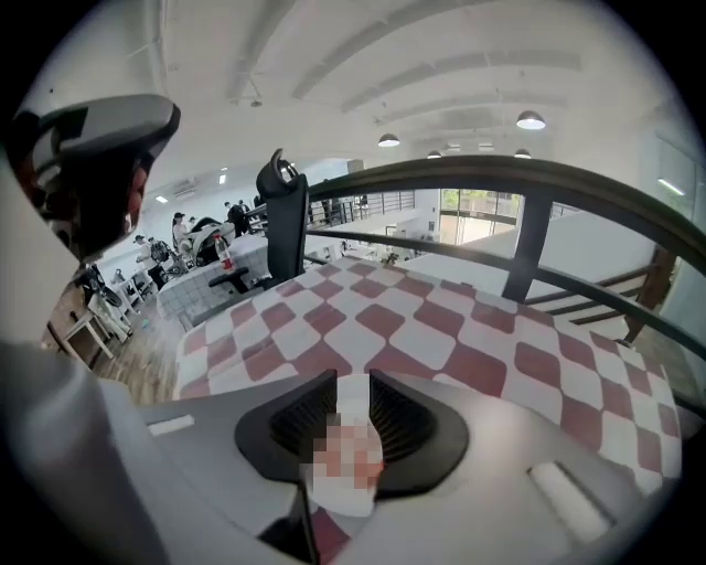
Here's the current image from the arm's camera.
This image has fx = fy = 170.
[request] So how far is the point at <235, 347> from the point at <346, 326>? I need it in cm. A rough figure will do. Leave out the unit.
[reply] 22
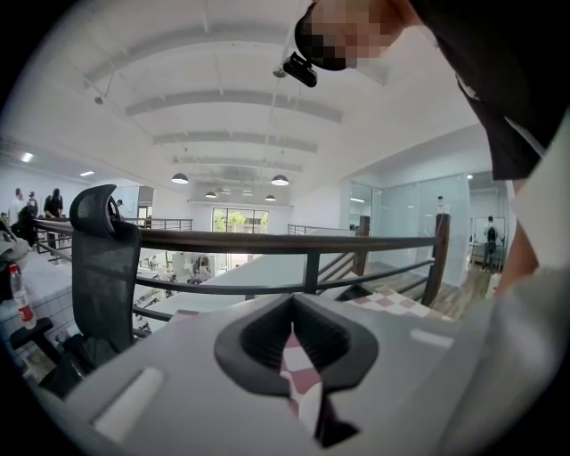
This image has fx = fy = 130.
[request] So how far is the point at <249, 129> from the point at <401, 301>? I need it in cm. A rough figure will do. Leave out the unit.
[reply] 439
